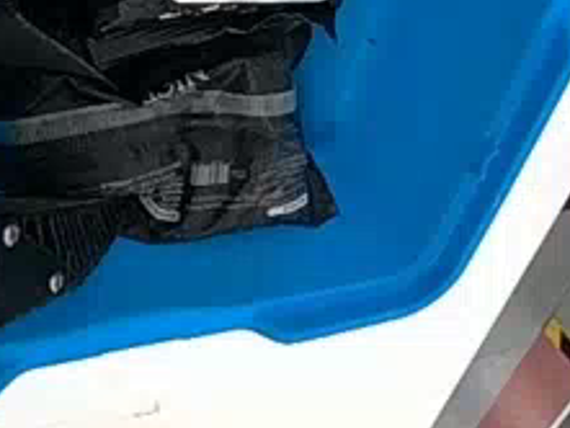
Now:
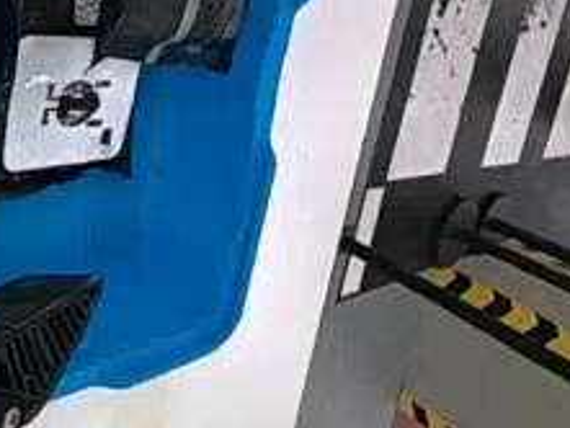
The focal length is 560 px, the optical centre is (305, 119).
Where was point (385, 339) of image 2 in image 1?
[547, 265]
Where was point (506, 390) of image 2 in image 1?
out of view
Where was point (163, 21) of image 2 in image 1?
out of view
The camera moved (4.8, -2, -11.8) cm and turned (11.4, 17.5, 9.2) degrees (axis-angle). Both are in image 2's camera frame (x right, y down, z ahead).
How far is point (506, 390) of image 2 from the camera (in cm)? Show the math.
In image 1: out of view, so can't triangulate
Estimated depth ~ 224.6 cm
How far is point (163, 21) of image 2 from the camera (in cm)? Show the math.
In image 1: out of view, so can't triangulate
Estimated depth ~ 23.6 cm
